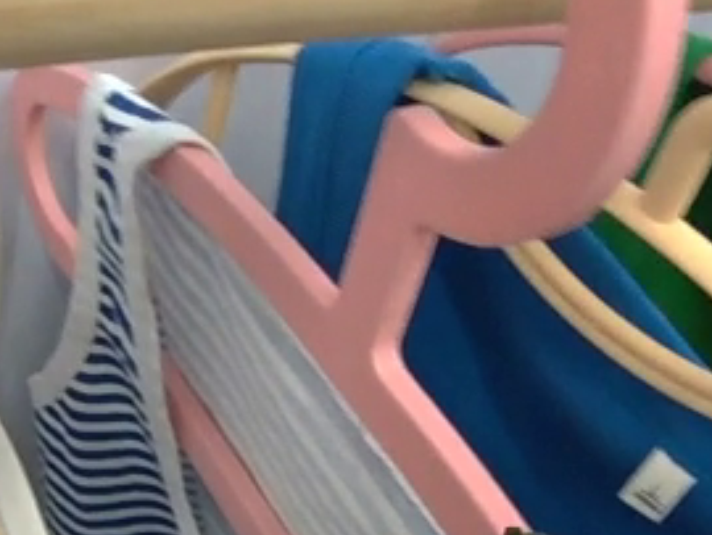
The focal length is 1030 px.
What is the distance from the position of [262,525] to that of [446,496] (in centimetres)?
8.9

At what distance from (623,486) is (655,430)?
1.8 cm

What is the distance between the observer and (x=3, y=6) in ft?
0.384

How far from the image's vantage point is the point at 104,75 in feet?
1.021

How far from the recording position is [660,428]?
0.256m

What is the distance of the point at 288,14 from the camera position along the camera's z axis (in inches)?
5.42

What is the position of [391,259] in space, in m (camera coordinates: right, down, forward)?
(0.006, -0.001, 0.201)

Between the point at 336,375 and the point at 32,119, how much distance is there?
0.193 meters

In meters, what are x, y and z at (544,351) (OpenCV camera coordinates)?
(0.049, 0.023, 0.279)

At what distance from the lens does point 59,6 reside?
121 millimetres

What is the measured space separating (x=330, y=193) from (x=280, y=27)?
0.154 metres

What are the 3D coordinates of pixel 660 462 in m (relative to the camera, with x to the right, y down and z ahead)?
(0.074, 0.048, 0.256)

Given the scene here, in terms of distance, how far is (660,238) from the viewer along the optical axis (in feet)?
0.770

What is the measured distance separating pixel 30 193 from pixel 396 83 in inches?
6.67

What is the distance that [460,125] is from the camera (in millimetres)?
264

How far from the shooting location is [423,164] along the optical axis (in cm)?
18.6

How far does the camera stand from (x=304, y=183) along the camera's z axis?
29.9 cm
